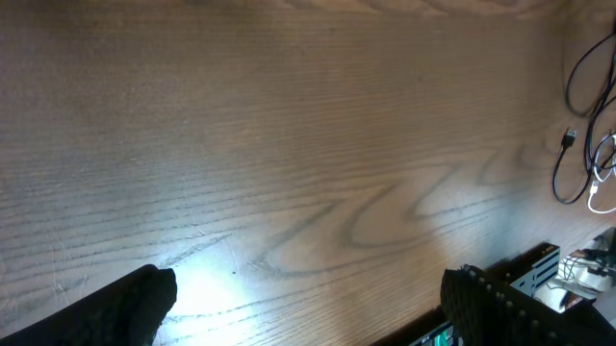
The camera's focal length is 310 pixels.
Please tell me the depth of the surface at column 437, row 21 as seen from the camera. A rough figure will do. about 35 centimetres
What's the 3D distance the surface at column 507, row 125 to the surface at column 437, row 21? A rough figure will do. about 20 centimetres
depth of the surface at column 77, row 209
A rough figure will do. about 21 centimetres
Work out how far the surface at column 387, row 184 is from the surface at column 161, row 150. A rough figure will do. about 23 centimetres
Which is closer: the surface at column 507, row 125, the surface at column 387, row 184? the surface at column 387, row 184
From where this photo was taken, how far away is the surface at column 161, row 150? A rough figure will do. about 23 centimetres
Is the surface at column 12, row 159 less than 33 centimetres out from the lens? yep
